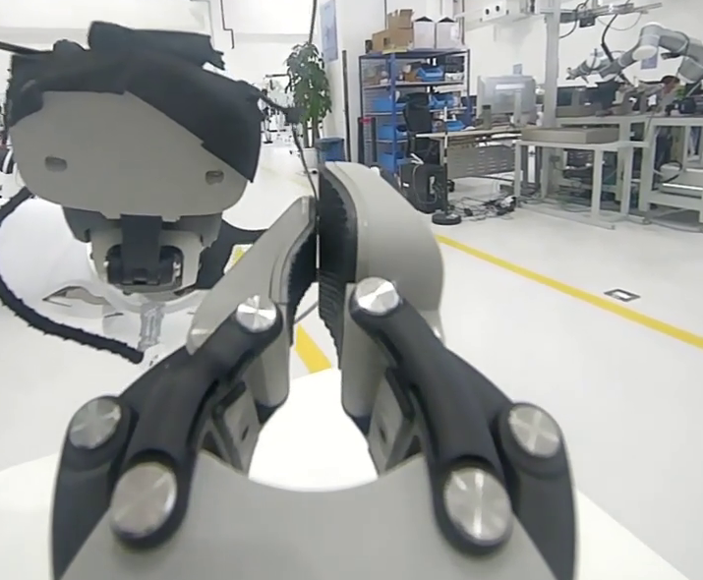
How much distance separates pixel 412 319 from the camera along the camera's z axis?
0.09m

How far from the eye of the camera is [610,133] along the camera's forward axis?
349.1 cm

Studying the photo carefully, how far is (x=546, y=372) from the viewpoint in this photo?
1902mm

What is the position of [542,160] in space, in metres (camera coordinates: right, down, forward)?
(1.775, -1.243, 4.081)

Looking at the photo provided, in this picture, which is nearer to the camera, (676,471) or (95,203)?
(95,203)

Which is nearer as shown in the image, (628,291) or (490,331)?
(490,331)

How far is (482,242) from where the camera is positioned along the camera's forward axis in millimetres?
3298

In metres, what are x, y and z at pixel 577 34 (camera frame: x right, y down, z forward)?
(2.125, -2.404, 3.857)

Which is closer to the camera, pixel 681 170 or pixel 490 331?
pixel 490 331

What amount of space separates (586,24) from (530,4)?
534mm

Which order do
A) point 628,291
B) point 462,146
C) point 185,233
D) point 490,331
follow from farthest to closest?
point 462,146 → point 628,291 → point 490,331 → point 185,233

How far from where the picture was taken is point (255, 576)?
0.06 meters

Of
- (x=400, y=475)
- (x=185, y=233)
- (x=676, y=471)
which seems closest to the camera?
(x=400, y=475)

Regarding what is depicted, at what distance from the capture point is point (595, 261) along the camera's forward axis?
2.89 meters

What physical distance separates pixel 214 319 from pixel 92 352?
238.7 cm

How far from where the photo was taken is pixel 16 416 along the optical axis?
67.62 inches

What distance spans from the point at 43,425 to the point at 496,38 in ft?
18.45

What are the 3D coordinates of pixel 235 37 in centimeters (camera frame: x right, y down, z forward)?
(-187.7, -406.9, 623.1)

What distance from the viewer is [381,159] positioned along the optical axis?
5512 mm

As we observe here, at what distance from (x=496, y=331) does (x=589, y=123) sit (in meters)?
2.60

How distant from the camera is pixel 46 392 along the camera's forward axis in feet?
6.07

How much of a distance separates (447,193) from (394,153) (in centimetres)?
154.9

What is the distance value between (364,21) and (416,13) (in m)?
0.73
